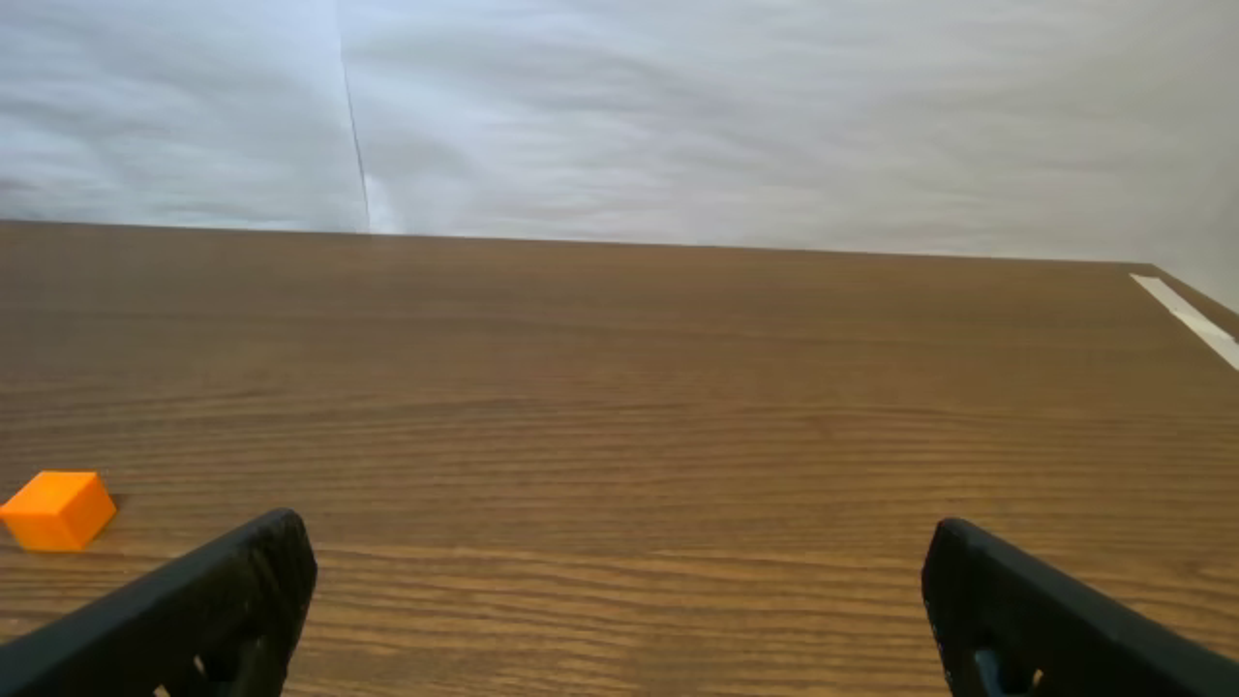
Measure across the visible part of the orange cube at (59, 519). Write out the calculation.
Real size ~ 3.8 cm
Endpoints: (59, 471), (59, 552)
Size in pixels = 552 - 471 = 81 px
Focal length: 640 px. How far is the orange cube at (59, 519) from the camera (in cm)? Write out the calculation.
Distance from the camera = focal length * real size / size in pixels = 640 * 3.8 / 81 = 30.0 cm
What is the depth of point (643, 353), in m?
0.468
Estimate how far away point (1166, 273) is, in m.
0.638
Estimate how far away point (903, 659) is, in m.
0.270
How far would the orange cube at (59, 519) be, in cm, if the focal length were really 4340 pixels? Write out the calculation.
Distance from the camera = focal length * real size / size in pixels = 4340 * 3.8 / 81 = 203.6 cm
